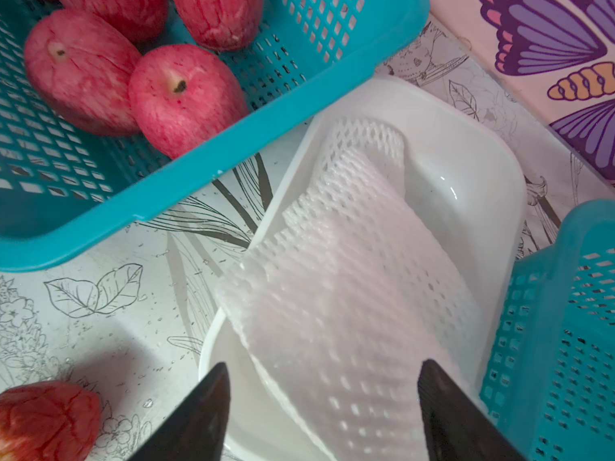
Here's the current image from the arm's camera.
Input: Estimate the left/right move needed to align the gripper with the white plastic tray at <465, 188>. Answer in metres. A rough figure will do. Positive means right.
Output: 0.12
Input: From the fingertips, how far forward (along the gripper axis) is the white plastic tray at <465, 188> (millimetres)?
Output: 166
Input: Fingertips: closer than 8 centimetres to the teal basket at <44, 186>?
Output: no
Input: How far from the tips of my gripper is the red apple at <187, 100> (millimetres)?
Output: 163
